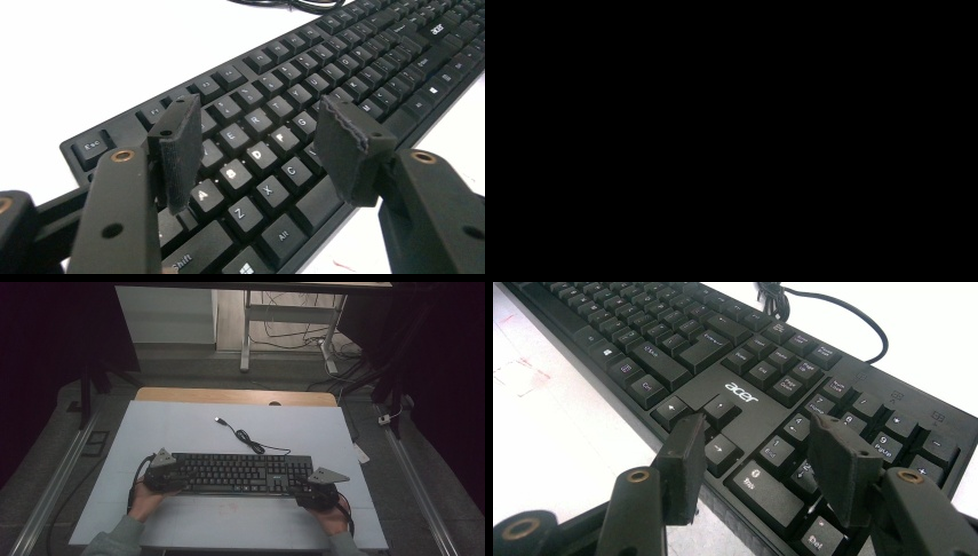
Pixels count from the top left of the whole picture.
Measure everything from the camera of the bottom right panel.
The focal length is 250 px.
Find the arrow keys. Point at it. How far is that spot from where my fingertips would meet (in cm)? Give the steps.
Where the fingertips would meet: pixel (754, 433), depth: about 11.2 cm
Arrow keys: pixel (722, 412), depth: about 13.8 cm
Ahead = object depth - fingertip depth = 13.8 - 11.2 = 2.6 cm
Right of the fingertips: about -1.6 cm
Down from the fingertips: about -1.0 cm
Total distance = sqrt(ahead^2 + right^2 + down^2) = sqrt(2.6^2 + (-1.6)^2 + (-1.0)^2) = 3.2 cm
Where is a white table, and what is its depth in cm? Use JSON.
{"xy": [562, 436], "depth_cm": 15.2}
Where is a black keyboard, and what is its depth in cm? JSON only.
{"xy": [739, 389], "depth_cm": 15.1}
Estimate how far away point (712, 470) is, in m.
0.122
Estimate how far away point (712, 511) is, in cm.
12.4
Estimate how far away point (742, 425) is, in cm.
13.6
